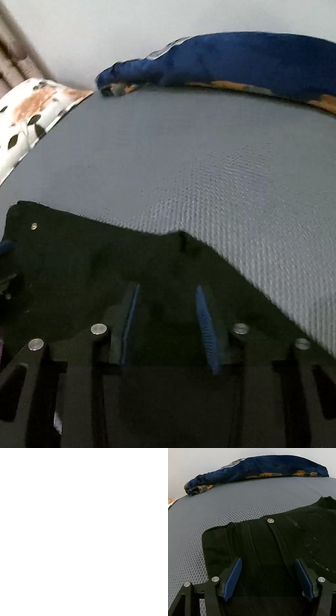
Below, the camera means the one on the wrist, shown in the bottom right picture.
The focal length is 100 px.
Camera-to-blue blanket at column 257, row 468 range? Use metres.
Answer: 0.415 meters
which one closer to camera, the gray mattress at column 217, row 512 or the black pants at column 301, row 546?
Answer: the black pants
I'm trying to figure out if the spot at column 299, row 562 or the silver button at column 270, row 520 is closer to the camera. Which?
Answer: the spot at column 299, row 562
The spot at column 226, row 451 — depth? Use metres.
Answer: 0.421 meters
